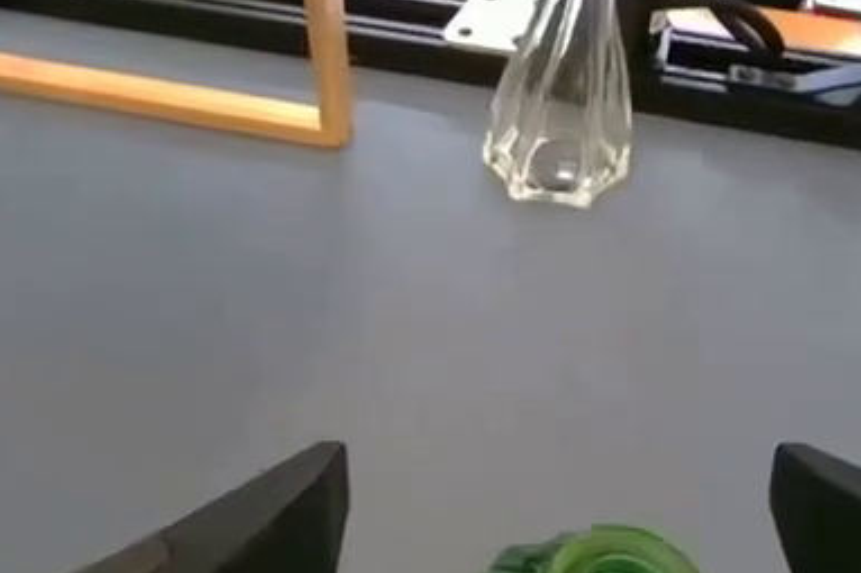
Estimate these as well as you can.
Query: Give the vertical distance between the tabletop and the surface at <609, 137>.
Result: 0.021 m
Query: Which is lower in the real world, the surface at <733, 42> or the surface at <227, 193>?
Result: the surface at <227, 193>
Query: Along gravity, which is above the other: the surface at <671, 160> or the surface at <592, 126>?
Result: the surface at <592, 126>
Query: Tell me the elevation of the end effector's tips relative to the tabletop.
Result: 0.093 m
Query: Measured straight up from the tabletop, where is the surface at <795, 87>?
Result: 0.023 m
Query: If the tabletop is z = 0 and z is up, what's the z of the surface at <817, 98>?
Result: 0.021 m
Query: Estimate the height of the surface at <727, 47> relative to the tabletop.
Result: 0.024 m
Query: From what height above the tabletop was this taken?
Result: 0.184 m
